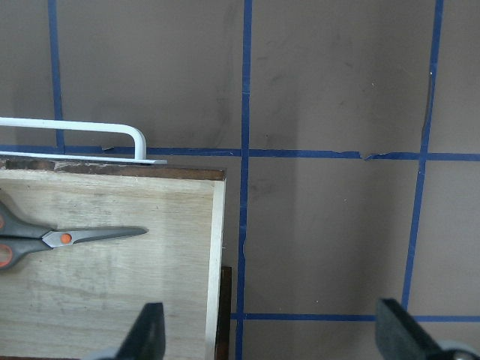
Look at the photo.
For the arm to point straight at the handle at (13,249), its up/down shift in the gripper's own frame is 3 cm down.
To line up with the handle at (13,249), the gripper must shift left.
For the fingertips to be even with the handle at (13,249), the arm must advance 18 cm.
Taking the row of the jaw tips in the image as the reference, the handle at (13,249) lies above it.
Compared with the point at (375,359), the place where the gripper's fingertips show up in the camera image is higher.
